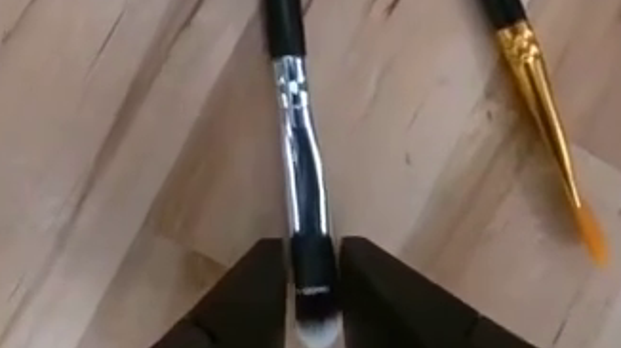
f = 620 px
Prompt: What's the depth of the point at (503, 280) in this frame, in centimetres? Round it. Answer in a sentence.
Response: The point at (503, 280) is at a depth of 12 centimetres.

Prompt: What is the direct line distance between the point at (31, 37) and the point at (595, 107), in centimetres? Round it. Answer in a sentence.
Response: The distance from the point at (31, 37) to the point at (595, 107) is 10 centimetres.

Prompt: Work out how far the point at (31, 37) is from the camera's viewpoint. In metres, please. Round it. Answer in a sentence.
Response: The point at (31, 37) sits 0.09 metres from the camera.

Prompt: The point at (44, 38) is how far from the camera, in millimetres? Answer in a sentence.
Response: Seen from the camera, the point at (44, 38) lies at a depth of 95 millimetres.

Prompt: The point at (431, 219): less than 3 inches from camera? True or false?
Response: false

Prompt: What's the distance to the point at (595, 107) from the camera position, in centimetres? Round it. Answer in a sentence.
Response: The point at (595, 107) sits 12 centimetres from the camera.

